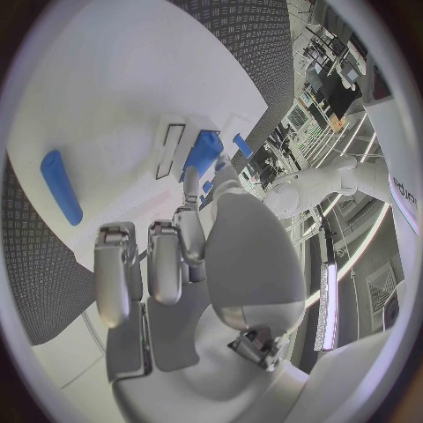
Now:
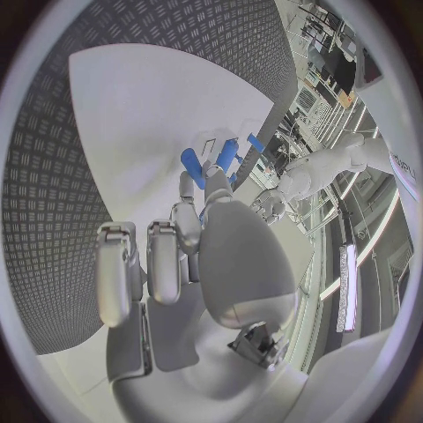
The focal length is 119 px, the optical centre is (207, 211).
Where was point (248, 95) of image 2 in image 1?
[240, 83]
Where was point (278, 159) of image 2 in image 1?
[265, 170]
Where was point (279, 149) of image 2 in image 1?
[266, 161]
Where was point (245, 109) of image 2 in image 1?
[233, 100]
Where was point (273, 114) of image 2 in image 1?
[266, 119]
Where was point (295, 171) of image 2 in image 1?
[283, 187]
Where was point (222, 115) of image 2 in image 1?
[200, 96]
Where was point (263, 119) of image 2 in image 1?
[254, 121]
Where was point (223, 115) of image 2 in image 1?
[202, 96]
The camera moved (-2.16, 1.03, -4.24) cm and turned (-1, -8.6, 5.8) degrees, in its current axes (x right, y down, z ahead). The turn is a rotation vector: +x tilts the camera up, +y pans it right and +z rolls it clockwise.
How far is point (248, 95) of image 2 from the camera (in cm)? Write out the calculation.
Match in image 1: (240, 83)
Lens distortion: too large to triangulate
Depth: about 14.8 cm
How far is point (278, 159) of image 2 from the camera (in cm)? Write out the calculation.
Match in image 1: (265, 170)
Lens distortion: too large to triangulate
Depth: about 158.0 cm
